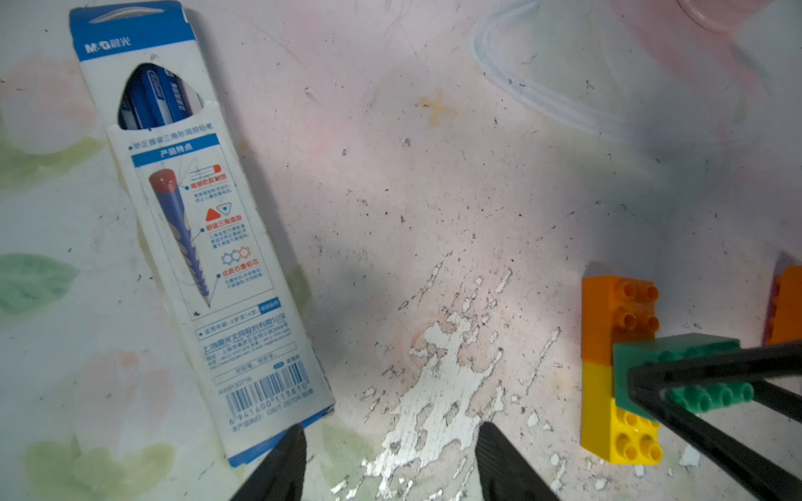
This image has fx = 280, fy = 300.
Q1. In the wrist camera image, what side-to-side and up-down translation aligns the tool tip with the yellow lego brick near (619, 435)?
1. 4.9 inches right, 2.2 inches down
2. 4.9 inches right, 2.2 inches up
3. 4.9 inches left, 2.2 inches down
4. 4.9 inches left, 2.2 inches up
A1. 1.

Q2. For alignment with the pink cup, how should the TCP move across and up or down in its own frame?
1. 9.8 inches right, 5.9 inches up
2. 9.8 inches left, 5.9 inches down
3. 9.8 inches right, 5.9 inches down
4. 9.8 inches left, 5.9 inches up
A2. 1.

Q3. Measure how far the pencil pack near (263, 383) is from the gripper's fingertips.
1. 10.0 inches
2. 1.2 inches
3. 5.0 inches
4. 2.5 inches
A3. 4.

Q4. If the gripper moves 1.7 inches in the direction it points, is it still short of the orange brick near (619, 319), or not?
1. No
2. Yes
A4. 2.

